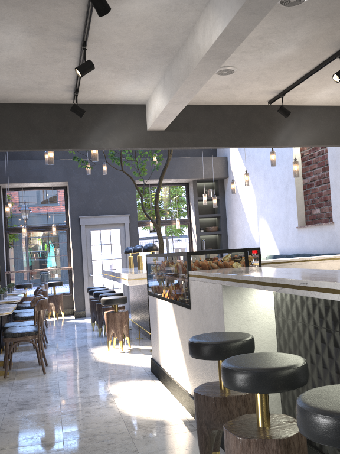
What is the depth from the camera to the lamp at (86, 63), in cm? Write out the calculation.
Edges: (83, 48), (93, 69)
Actual span parallel to the image plane ≈ 19.0 cm
Apparent span = √((93 − 83)² + (69 − 48)²) = 23 px
Focal length ≈ 520 px
Depth = focal length × actual span ÷ apparent span = 520 × 19.0 ÷ 23 = 429.6 cm
